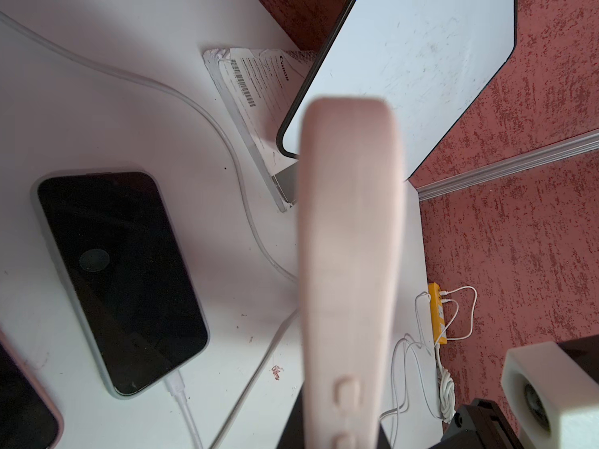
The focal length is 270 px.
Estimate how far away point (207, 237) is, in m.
0.26
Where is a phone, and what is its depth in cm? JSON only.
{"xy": [120, 265], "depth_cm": 19.3}
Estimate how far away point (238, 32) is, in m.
0.35
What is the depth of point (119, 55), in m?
0.23
